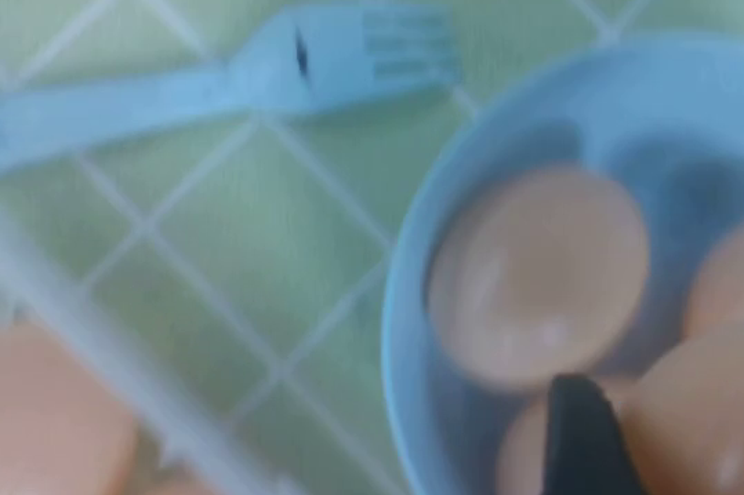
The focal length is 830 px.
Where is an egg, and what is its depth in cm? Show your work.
Location: (539, 272)
Edge pixels: (433, 325), (644, 230)
Apparent span = sqrt((644 - 433)^2 + (325 - 230)^2) = 231 px
Physical span ≈ 5.3 cm
Distance = focal length * physical span / apparent span = 830 * 5.3 / 231 = 19.0 cm
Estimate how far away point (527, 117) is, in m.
0.188
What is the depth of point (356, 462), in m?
0.213
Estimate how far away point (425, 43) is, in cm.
22.3
